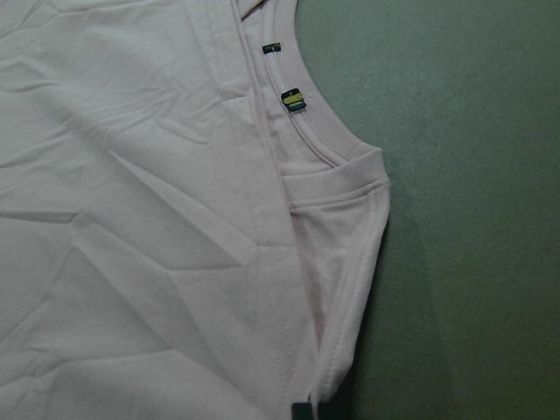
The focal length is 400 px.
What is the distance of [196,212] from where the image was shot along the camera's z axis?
0.230 m

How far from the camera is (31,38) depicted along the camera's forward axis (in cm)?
33.4

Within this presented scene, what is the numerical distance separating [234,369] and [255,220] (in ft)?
0.247

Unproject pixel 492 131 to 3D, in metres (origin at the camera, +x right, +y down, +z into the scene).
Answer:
(0.114, -0.042, 0.218)

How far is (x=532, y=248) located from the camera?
7.44 inches

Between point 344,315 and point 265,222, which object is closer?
point 344,315

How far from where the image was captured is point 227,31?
0.287 metres

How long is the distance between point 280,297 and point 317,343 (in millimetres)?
28

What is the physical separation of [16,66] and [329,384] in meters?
0.337

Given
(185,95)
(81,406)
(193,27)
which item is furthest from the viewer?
(193,27)

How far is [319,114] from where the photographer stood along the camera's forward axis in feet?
0.796

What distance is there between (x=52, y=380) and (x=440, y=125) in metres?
0.249

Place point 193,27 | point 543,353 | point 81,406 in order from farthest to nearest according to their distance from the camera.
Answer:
point 193,27 → point 81,406 → point 543,353

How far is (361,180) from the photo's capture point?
0.216 metres

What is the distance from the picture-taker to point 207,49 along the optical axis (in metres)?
0.284

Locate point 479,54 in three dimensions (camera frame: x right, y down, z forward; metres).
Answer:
(0.118, -0.092, 0.241)

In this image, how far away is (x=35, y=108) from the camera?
0.980 ft

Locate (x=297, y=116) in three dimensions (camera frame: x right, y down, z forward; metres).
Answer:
(0.010, -0.056, 0.246)

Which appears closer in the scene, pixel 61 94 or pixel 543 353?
pixel 543 353

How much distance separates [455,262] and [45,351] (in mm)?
218

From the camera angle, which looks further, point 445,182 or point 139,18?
point 139,18

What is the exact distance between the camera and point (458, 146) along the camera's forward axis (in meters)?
0.218

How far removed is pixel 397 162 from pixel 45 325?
21.5 cm
